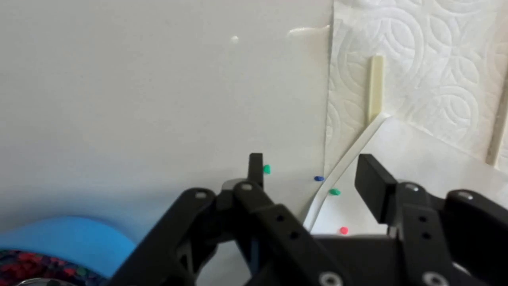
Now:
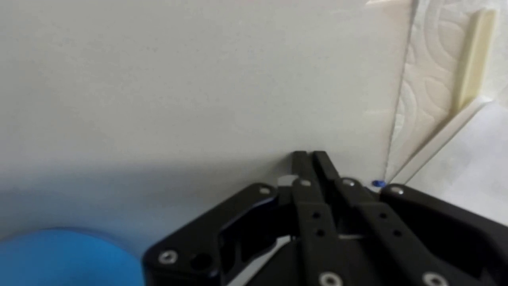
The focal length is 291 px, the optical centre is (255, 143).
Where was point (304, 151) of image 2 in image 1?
[261, 154]
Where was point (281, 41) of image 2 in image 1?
[240, 75]
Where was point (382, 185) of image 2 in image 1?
[322, 179]
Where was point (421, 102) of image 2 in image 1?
[342, 117]
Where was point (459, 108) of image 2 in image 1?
[369, 121]
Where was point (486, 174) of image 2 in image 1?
[397, 170]
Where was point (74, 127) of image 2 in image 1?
[89, 136]
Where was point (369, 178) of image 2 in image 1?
[312, 174]
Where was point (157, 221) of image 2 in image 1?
[150, 211]
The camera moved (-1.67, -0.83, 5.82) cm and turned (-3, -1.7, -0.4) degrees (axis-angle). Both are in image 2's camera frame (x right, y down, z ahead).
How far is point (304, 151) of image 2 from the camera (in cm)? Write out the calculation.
Match in image 1: (261, 154)
Lens distortion: small
Corrected for the turn = (261, 154) rotated by (3, 1.7, 0.4) degrees = (270, 139)
Shift in x = 270 - 304 = -34 px
Pixels from centre = 270 - 255 = 15 px
Depth = (focal length × move right - pixels from centre × move ahead) / shift = (291 × (-1.67) - 15 × 5.82) / (-34) = (-485.97 - 87.3) / (-34) = -573.27 / (-34) = 16.9 cm
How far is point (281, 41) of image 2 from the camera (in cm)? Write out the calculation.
Match in image 1: (240, 75)
Lens distortion: small
Corrected for the turn = (240, 75) rotated by (3, 1.7, 0.4) degrees = (249, 59)
Shift in x = 249 - 281 = -32 px
Pixels from centre = 249 - 255 = -6 px
Depth = (focal length × move right - pixels from centre × move ahead) / shift = (291 × (-1.67) - (-6) × 5.82) / (-32) = (-485.97 - (-34.92)) / (-32) = -451.05 / (-32) = 14.1 cm
